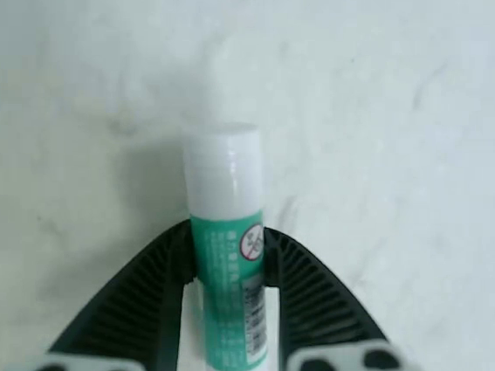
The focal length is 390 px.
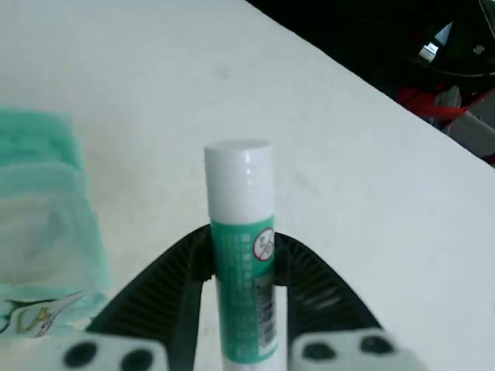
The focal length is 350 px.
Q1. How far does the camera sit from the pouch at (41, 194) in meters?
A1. around 0.276 meters

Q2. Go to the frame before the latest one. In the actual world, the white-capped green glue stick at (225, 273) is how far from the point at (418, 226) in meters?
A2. around 0.080 meters

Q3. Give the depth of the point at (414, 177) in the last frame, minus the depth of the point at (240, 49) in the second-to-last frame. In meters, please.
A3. 0.264 meters

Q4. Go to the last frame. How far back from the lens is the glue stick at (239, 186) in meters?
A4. around 0.113 meters

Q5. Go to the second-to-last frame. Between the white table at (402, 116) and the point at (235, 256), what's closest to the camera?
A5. the point at (235, 256)

